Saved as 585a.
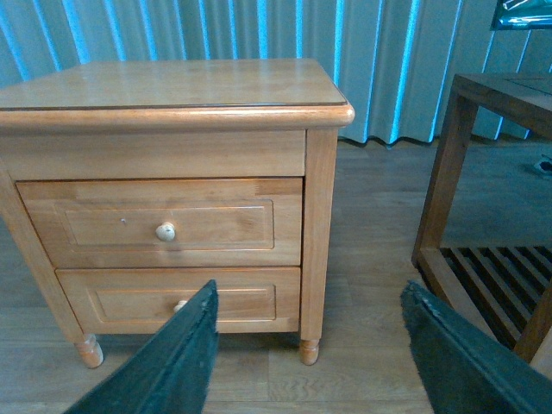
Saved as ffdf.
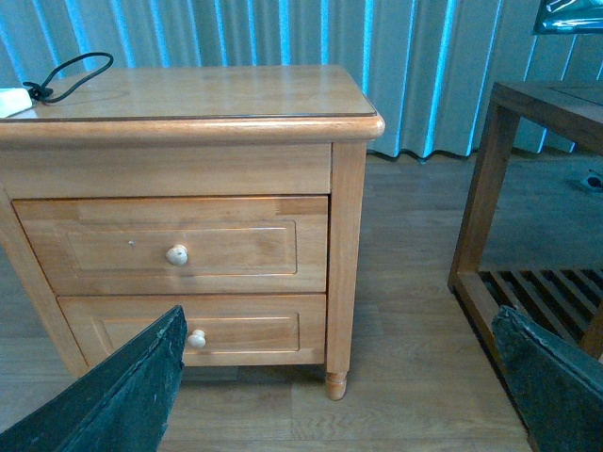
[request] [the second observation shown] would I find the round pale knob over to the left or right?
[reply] left
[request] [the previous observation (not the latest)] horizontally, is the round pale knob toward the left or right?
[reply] left
